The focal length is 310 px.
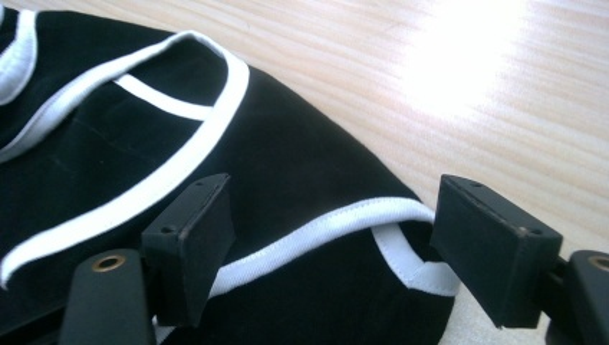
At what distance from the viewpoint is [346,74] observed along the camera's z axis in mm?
180

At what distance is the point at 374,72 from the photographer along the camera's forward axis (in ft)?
0.587

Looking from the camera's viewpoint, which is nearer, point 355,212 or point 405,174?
point 355,212

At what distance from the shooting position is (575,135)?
0.486ft

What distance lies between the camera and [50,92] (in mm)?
183

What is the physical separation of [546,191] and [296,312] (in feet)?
0.396

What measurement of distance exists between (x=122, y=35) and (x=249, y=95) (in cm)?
10.4

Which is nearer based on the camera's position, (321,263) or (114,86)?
(321,263)

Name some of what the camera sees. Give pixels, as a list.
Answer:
- curved white band (316, 235)

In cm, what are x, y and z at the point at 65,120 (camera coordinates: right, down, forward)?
(-13.5, -3.0, 17.5)

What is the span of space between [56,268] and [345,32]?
19.1 centimetres

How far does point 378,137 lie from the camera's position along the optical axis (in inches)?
6.11

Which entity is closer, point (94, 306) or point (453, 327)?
point (94, 306)

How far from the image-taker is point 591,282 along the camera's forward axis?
0.056 m

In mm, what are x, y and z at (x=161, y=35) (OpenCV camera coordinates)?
(-91, -89, 199)

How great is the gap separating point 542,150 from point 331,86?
0.355ft

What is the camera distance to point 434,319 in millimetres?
91

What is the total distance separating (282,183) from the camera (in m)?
0.128
